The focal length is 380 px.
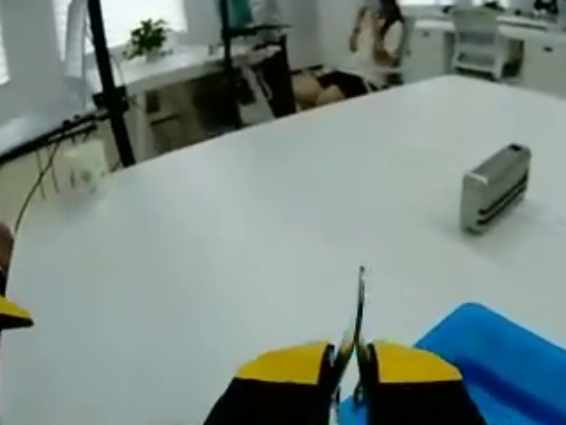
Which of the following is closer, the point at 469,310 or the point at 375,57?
the point at 469,310

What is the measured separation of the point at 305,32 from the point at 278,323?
4913 millimetres

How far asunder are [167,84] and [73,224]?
1612 millimetres

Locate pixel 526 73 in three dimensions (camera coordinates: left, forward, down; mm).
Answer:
(-1702, 2106, -954)

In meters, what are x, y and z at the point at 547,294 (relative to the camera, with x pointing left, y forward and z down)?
(-0.227, 0.266, 0.082)

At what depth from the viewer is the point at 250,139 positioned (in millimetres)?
707

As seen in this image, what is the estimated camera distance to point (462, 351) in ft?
0.75

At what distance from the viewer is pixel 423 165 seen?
1.688ft

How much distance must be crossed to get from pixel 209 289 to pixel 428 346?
217mm

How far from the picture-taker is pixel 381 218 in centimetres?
41.6

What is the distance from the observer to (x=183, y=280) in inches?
14.69

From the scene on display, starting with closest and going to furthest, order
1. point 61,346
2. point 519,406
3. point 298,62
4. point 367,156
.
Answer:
point 519,406 < point 61,346 < point 367,156 < point 298,62

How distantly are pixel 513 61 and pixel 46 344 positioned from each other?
308.0 cm

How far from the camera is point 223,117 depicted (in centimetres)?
257.9

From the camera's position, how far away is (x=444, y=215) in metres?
0.40

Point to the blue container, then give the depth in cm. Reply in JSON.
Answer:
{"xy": [538, 408], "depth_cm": 18.0}

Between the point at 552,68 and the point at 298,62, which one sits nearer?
the point at 552,68

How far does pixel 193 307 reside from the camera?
337 mm
